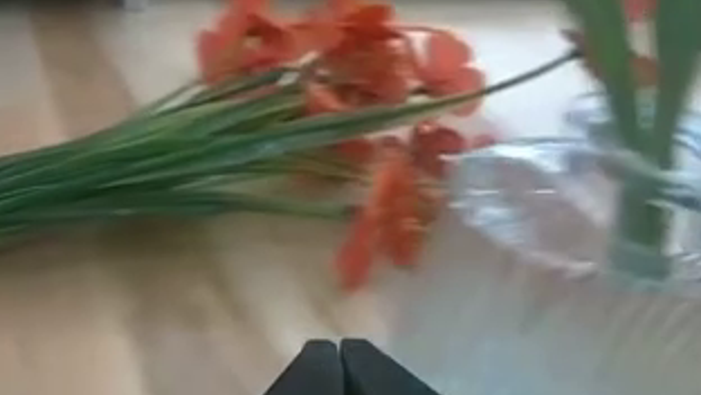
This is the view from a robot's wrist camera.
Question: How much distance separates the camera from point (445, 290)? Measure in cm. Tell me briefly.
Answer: Relative to the camera, point (445, 290) sits at a depth of 13.3 cm.

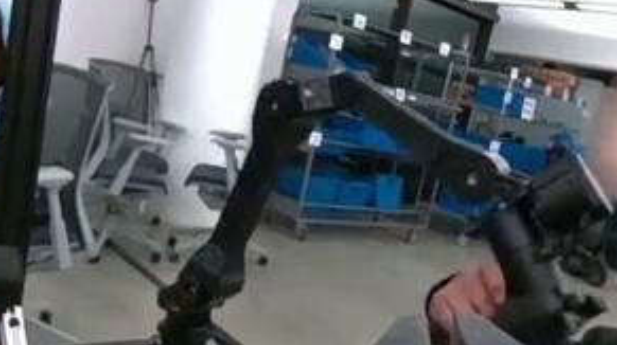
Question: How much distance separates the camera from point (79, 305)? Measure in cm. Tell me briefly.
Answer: Relative to the camera, point (79, 305) sits at a depth of 318.1 cm.

